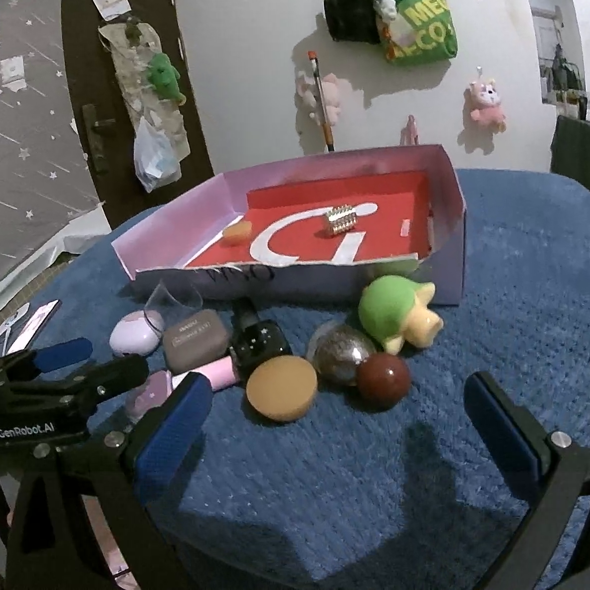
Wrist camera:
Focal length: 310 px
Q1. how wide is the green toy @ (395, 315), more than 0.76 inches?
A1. yes

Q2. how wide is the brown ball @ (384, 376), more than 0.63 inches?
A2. yes

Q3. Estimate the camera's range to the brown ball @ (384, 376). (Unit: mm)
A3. 139 millimetres

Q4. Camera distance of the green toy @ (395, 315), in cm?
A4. 16.1 centimetres

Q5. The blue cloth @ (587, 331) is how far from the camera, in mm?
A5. 148 millimetres

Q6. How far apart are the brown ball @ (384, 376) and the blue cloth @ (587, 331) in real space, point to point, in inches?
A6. 5.5 inches

